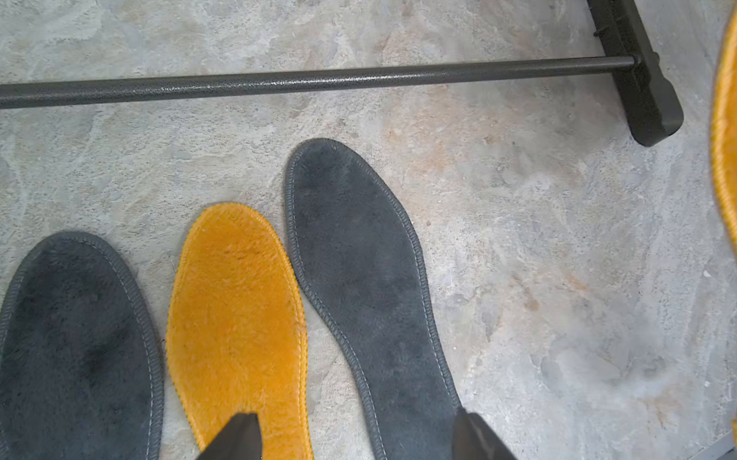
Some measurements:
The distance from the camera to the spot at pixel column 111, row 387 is 19.7 centimeters.
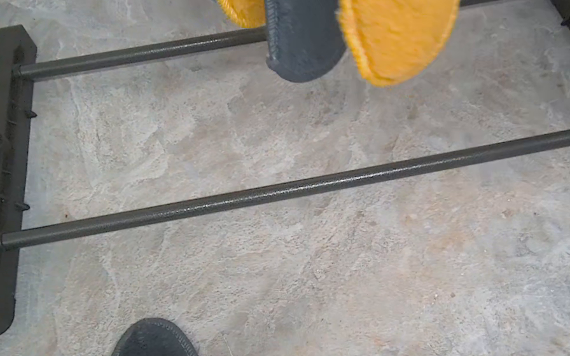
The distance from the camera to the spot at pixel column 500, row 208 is 34.6 centimeters.
